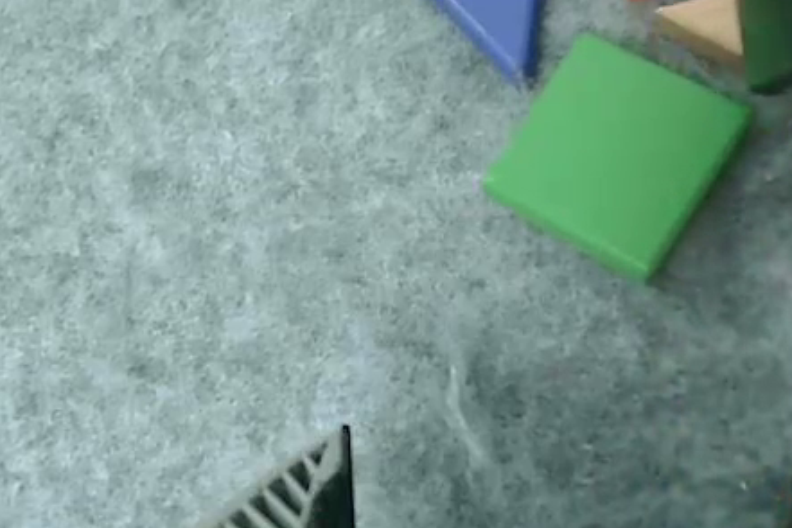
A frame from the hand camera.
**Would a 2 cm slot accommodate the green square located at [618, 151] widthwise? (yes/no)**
no

